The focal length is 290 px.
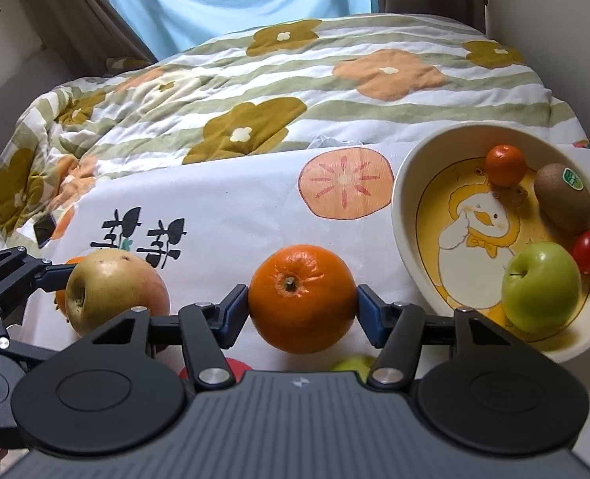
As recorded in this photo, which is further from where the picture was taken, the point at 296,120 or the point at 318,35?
the point at 318,35

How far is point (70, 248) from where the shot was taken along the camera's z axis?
280 millimetres

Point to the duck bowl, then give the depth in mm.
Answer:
(405, 230), 173 mm

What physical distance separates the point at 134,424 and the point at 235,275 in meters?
0.183

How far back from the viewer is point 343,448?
0.040m

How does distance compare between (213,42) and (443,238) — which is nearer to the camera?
(443,238)

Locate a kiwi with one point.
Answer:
(564, 199)

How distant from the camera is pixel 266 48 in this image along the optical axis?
872 mm

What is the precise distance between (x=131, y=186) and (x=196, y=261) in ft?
0.523

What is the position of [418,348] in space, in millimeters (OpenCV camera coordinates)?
(33, 30, 70)

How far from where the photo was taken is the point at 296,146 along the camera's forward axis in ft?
1.750

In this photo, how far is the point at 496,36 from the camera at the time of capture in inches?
32.37

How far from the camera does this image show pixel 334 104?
0.602 meters

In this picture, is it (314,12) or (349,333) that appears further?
(314,12)

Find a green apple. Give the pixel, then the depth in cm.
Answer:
(541, 288), 11.6 cm

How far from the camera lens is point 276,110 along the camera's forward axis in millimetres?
636

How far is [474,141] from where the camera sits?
0.213 meters

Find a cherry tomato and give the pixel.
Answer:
[589,252]

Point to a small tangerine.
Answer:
[507,165]

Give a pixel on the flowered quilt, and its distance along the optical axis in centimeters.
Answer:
(296, 84), 68.0 centimeters

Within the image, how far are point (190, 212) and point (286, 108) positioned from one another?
1.519ft

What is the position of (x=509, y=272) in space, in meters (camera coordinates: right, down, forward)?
(0.127, 0.022, 0.141)

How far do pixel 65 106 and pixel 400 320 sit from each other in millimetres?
1355
